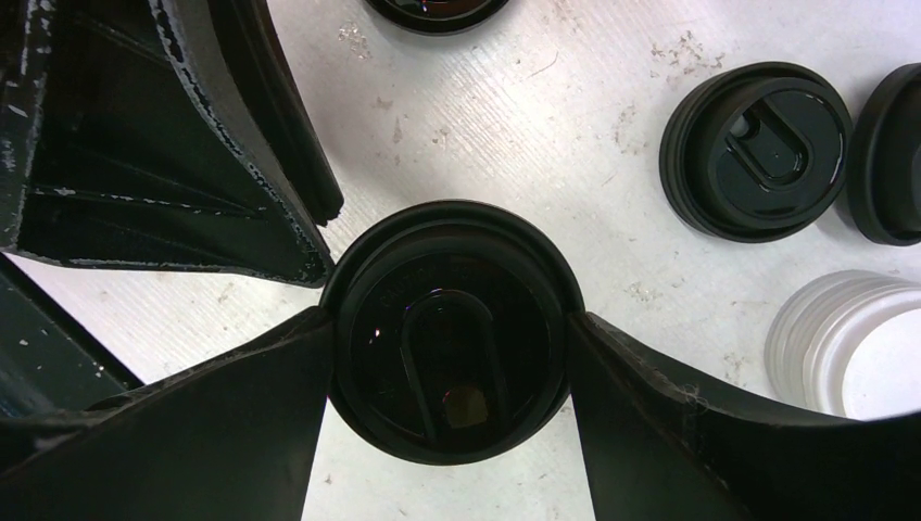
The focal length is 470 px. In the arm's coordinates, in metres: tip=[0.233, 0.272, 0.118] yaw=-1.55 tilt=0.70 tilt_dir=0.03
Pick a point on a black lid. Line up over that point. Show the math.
Black lid: pixel (756, 136)
Going straight down, the gripper lands at: (447, 317)
Offset right in the image ≈ 0.145 m
Offset up in the image ≈ 0.063 m
Image right, in the arm's axes = (cos(yaw), sin(yaw)) = (cos(-1.55), sin(-1.55)) = (0.021, -1.000)
Image up, in the arm's axes = (-sin(yaw), cos(yaw)) = (1.000, 0.021)
Move = offset right · image right + offset up · image up = 0.145 · (0.021, -1.000) + 0.063 · (1.000, 0.021) = (0.066, -0.144) m
Target = tip + move = (0.233, 0.272) + (0.066, -0.144) = (0.299, 0.128) m
Distance to move = √(0.066² + (-0.144)²) = 0.158 m
Lined up already (within 0.02 m)? 0.158 ≥ 0.02, so no
